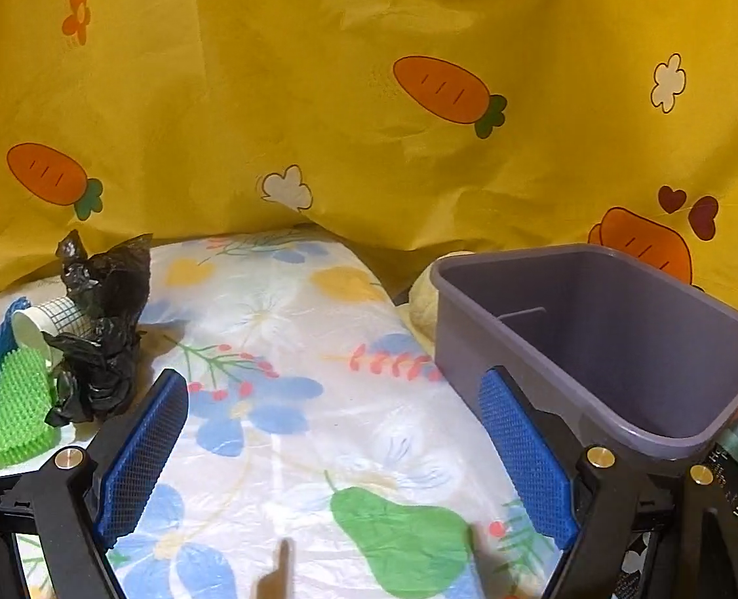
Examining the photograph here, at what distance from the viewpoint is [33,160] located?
0.397m

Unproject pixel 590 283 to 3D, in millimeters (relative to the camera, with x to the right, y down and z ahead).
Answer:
(237, -13, 385)

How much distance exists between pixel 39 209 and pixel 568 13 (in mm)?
815

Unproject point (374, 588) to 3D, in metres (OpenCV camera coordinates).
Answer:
(0.006, 0.145, 0.165)

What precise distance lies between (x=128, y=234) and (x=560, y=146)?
626 mm

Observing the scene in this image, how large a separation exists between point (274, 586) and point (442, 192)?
52.1 centimetres

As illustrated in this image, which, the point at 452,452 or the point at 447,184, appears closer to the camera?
the point at 452,452

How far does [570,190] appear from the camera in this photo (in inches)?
20.50

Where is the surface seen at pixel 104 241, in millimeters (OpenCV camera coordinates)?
(-378, -79, 487)

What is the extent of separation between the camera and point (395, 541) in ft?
0.622

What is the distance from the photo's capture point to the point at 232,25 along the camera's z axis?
331 millimetres

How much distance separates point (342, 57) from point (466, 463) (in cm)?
47.4

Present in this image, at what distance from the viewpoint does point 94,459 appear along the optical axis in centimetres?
6.7

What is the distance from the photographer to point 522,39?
44.9cm

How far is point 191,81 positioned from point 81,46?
211mm

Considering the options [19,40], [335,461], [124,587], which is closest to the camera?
[124,587]

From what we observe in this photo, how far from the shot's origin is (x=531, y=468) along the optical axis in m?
0.082

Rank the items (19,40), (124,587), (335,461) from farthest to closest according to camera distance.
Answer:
1. (19,40)
2. (335,461)
3. (124,587)

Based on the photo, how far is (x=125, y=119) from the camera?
377 millimetres

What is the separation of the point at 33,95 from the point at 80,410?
45.6 cm

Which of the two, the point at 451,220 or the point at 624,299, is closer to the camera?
the point at 624,299

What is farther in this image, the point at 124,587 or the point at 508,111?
the point at 508,111

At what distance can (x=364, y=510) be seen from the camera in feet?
0.680
